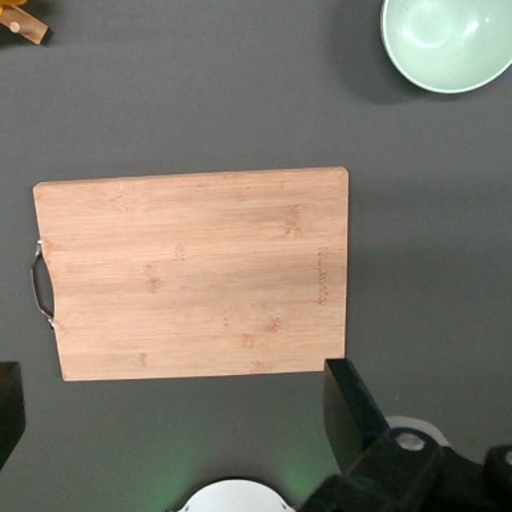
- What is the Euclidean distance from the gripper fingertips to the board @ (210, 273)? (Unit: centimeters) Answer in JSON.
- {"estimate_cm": 39.8}
